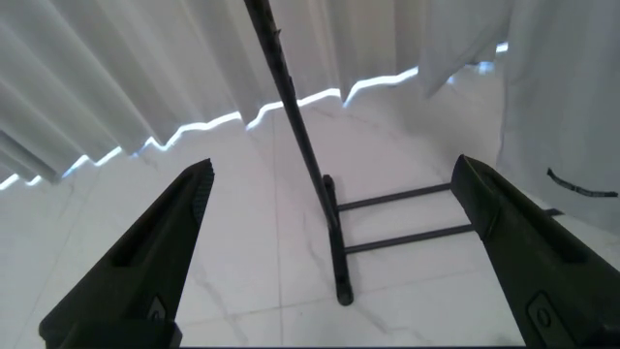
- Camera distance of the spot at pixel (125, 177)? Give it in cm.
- Roughly 128.5 cm.
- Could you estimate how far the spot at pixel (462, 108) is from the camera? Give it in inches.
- 43.8 in, roughly.
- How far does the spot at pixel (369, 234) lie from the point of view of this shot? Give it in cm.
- Looks like 88.4 cm.
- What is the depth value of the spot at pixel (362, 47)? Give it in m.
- The depth is 1.206 m.
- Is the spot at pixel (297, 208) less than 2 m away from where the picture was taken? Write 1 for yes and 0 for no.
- 1
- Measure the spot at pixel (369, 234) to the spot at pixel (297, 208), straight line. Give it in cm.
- Roughly 23.7 cm in a straight line.
